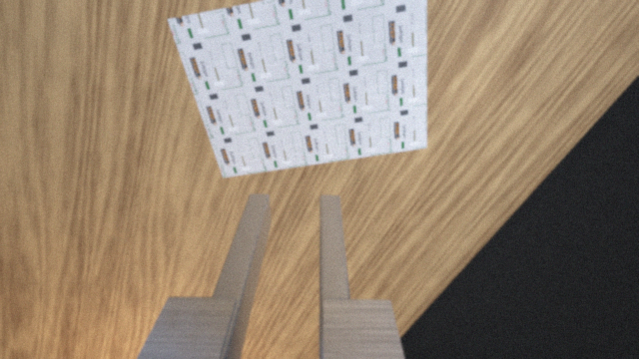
Of the point at (109, 23) and the point at (491, 320), the one farther from the camera is the point at (491, 320).
For the point at (478, 311) versus the point at (246, 196), the deeper object is the point at (478, 311).
In camera coordinates, the point at (510, 286) has a depth of 6 feet.
The camera's distance to the point at (616, 326) comes out to 6 feet.
Measured in 3D, the distance from the point at (246, 196) to the point at (455, 183) is 1 foot.
Taking depth into account, the point at (616, 326) and the point at (109, 23) are 9 feet apart.
